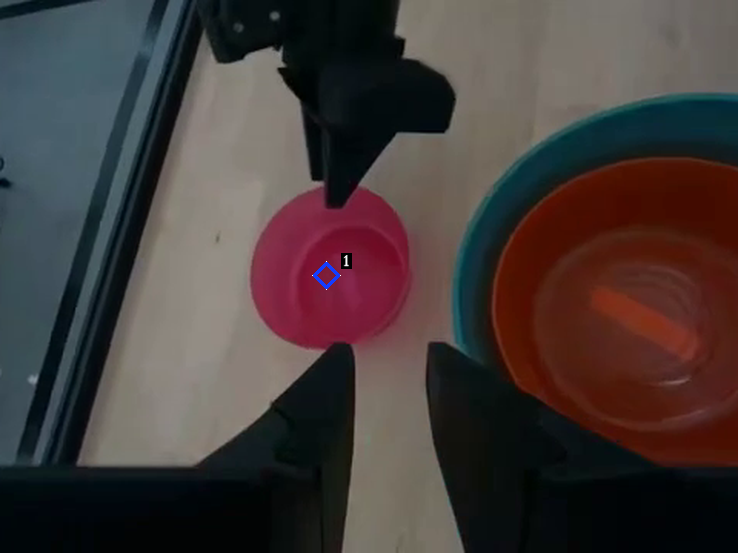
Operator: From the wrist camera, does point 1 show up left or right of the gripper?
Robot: left
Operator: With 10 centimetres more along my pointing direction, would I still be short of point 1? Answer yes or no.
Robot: Yes
